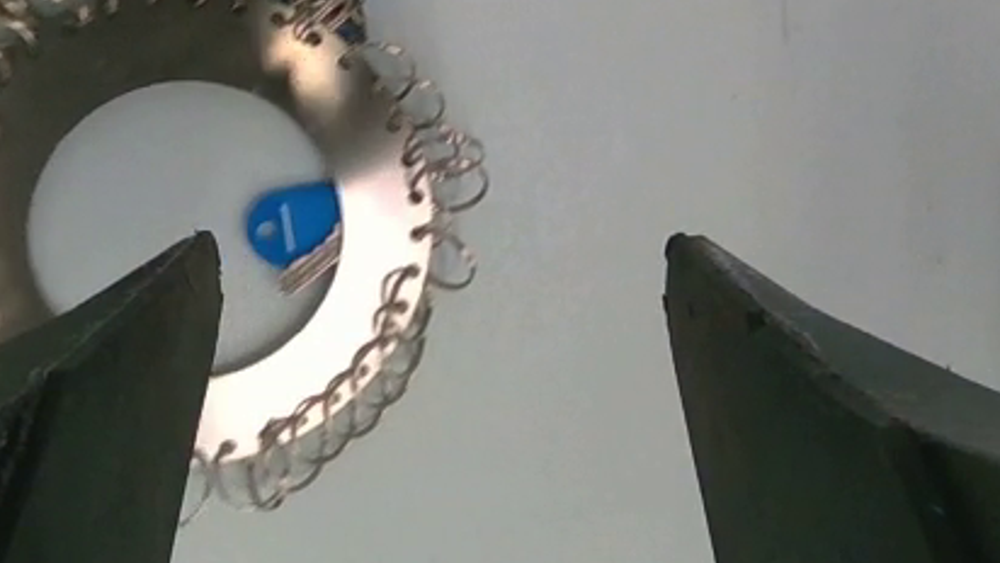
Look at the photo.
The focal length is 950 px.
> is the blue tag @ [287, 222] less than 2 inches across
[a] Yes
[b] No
[a] Yes
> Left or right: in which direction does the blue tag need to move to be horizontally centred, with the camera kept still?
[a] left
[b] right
[b] right
